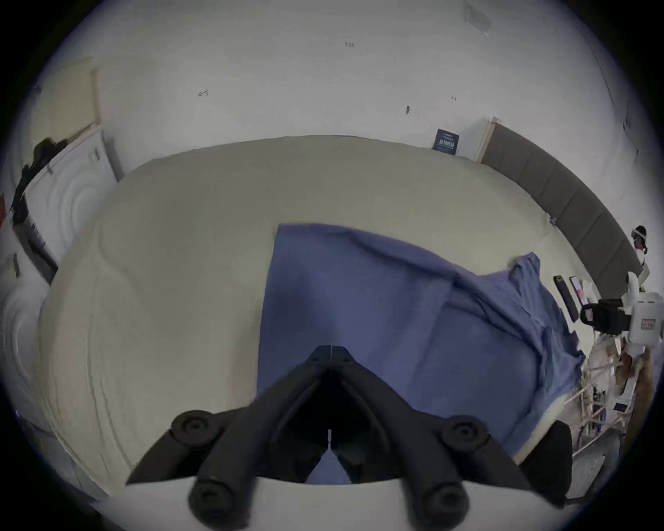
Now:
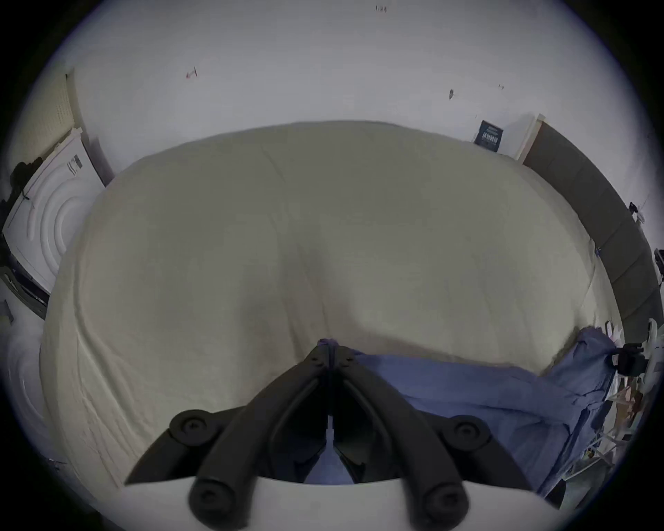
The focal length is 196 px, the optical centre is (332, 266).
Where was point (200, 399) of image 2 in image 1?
[209, 269]
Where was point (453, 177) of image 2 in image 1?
[397, 167]
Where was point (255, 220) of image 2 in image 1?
[255, 187]
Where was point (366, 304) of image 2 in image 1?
[319, 219]
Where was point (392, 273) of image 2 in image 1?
[337, 208]
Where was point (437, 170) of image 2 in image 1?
[385, 164]
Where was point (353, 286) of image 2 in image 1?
[313, 212]
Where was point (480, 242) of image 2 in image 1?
[408, 199]
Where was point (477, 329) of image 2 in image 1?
[399, 238]
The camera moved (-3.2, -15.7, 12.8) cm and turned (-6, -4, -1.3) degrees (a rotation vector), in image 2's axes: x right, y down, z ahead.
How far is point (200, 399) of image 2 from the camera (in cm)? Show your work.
Same point in image 1: (209, 269)
Lens distortion: too large to triangulate
Estimated depth ~ 13.5 cm
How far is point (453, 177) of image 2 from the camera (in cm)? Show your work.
Same point in image 1: (397, 167)
Lens distortion: too large to triangulate
Estimated depth ~ 37.6 cm
